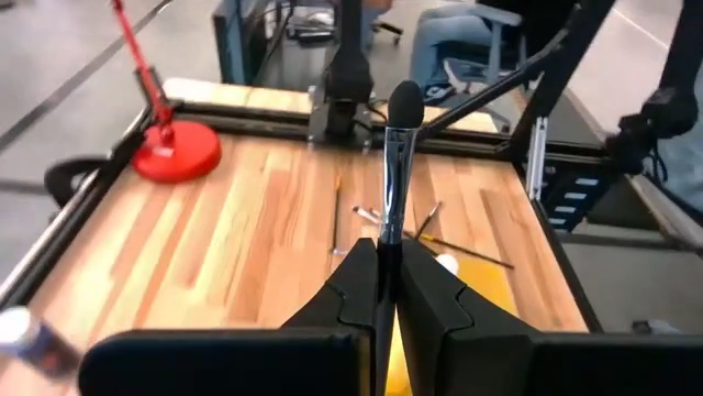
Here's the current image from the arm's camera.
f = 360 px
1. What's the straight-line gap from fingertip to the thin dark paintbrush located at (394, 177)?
0.03 metres
